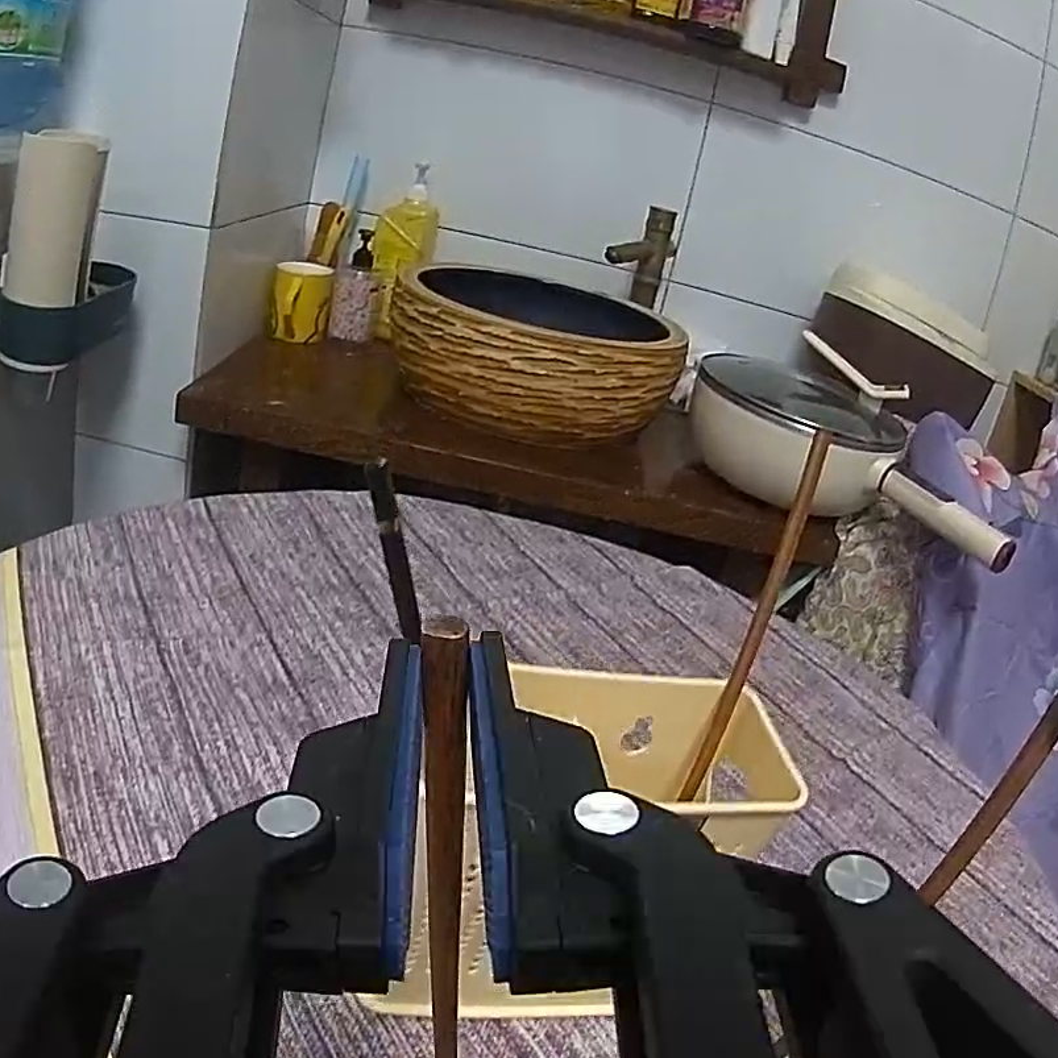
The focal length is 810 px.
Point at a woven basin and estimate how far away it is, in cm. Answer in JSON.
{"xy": [534, 349], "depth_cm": 85.6}
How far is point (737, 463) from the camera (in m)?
0.883
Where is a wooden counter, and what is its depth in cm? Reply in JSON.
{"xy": [308, 410], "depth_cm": 91.5}
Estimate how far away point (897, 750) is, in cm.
50.7
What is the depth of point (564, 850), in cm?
7.6
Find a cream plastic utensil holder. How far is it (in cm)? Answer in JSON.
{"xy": [720, 774], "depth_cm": 29.6}
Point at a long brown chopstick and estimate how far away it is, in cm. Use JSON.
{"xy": [758, 621], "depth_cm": 29.5}
